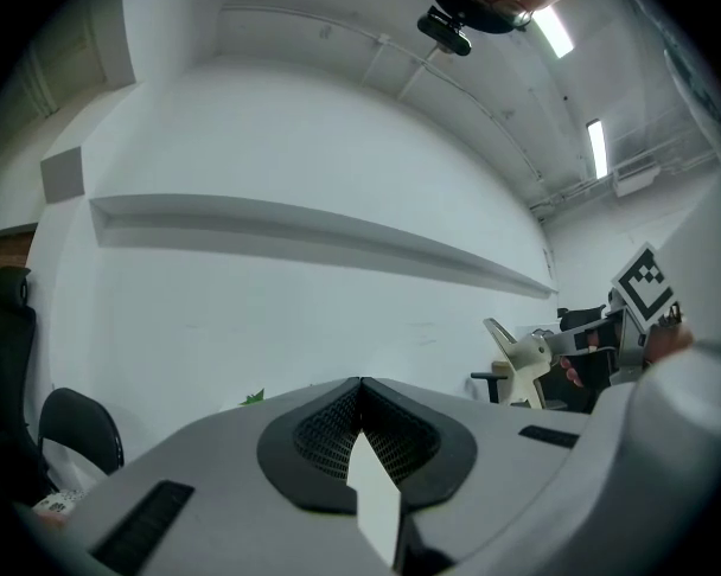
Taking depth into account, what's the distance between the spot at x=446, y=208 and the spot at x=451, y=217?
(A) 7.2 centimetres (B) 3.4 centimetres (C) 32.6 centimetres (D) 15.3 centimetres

A

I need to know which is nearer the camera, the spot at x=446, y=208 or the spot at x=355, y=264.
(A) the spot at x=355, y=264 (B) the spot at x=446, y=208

A

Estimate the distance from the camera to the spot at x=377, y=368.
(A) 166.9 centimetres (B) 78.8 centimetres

B

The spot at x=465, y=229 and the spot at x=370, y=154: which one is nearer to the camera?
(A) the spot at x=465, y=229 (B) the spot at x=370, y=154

B

